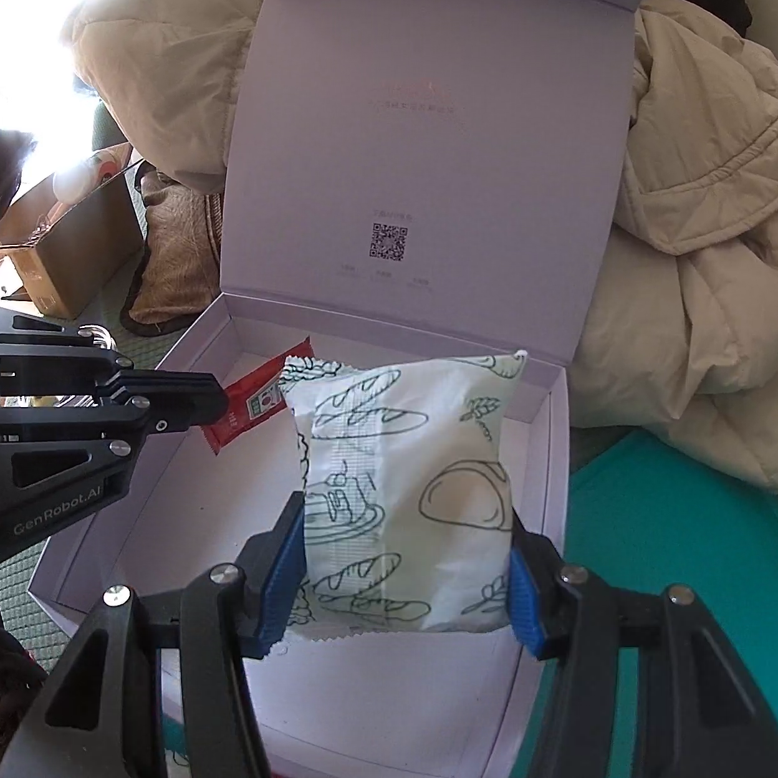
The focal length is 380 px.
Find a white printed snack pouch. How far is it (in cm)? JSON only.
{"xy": [406, 480], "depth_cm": 9.0}
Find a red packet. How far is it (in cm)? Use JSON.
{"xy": [253, 396], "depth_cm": 17.9}
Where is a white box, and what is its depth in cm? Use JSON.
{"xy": [368, 705], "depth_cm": 13.7}
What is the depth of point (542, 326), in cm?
19.1
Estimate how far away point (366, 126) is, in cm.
16.4
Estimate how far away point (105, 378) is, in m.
0.119
